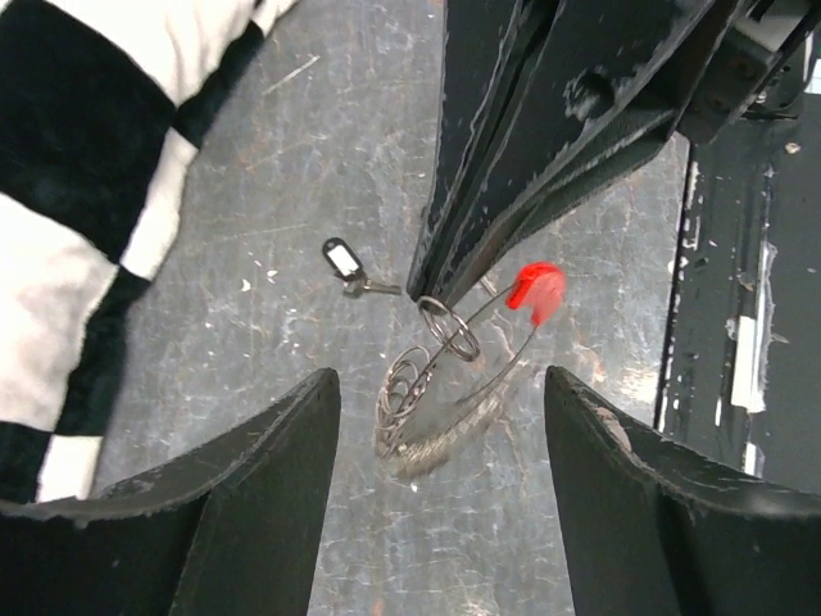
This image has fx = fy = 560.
Query: Give the horizontal offset in the image from the fingertips to the key at <363, 285>.
Result: 2.6 inches left.
Query: In this picture, how far from the camera is the key at <363, 285>?
Result: Roughly 18.5 inches.
